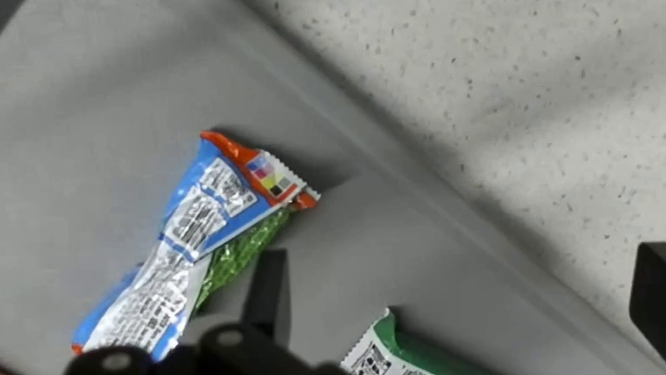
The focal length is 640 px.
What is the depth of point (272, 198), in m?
0.25
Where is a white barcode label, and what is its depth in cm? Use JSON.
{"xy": [219, 181], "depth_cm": 24.3}
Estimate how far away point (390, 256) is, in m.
0.29
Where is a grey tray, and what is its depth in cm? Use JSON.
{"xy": [83, 54], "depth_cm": 24.0}
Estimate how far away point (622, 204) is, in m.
0.30
